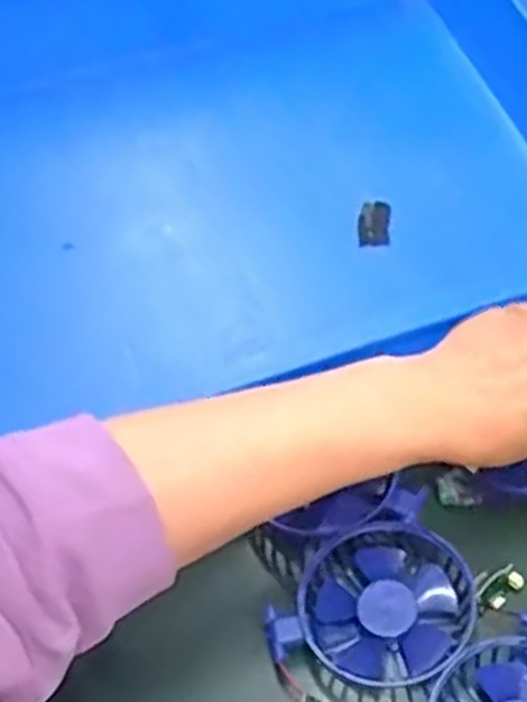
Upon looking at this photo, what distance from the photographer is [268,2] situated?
733 mm

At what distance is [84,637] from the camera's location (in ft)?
1.234

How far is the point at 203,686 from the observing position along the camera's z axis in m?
0.447

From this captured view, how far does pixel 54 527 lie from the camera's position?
0.352 m

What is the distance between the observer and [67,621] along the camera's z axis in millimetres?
355

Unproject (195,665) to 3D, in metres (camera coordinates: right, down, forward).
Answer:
(-0.037, 0.164, 0.456)

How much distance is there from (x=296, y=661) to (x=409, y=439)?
133 mm

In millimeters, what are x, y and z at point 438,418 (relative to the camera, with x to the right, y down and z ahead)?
(81, 31, 411)

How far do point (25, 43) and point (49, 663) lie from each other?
0.463 meters

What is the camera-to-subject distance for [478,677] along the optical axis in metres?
0.415

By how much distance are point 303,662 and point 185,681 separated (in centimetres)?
6.2

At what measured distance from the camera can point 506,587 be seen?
1.475 ft

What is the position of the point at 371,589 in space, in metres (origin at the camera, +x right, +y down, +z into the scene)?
(0.054, 0.121, 0.442)

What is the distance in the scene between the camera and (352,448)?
1.324 ft

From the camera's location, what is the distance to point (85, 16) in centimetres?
69.5
